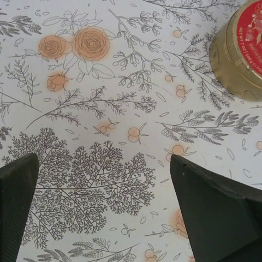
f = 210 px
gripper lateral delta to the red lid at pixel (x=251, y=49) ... Right 137 millimeters
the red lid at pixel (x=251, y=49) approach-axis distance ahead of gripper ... 105 millimeters
